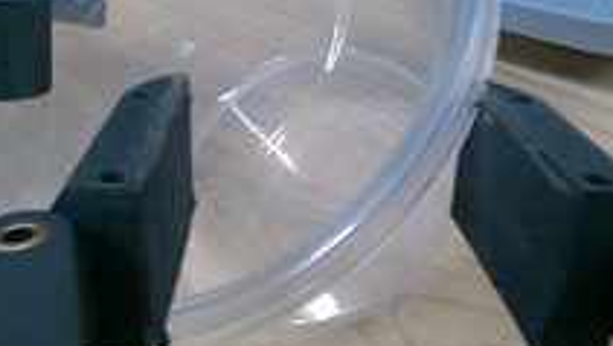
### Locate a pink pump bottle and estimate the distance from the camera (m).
This photo doesn't show any pink pump bottle.

### Give the pixel coordinates of the bowl.
(x=242, y=77)

### What's the distance from my viewpoint to the spot at (x=120, y=143)? Tell me briefly.
The spot at (x=120, y=143) sits 0.084m from the camera.

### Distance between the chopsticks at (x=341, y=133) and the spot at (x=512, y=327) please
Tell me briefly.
This photo doesn't show any chopsticks.

